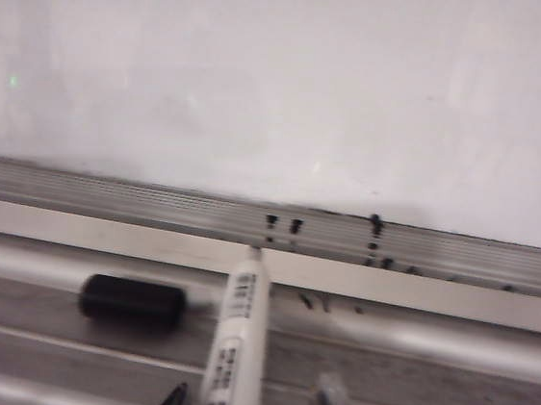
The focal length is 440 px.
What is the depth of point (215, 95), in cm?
14.2
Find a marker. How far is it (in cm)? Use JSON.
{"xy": [233, 370], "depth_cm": 9.8}
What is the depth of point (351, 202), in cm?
15.3
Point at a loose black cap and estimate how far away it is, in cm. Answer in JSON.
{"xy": [133, 298], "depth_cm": 15.0}
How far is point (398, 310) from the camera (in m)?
0.161
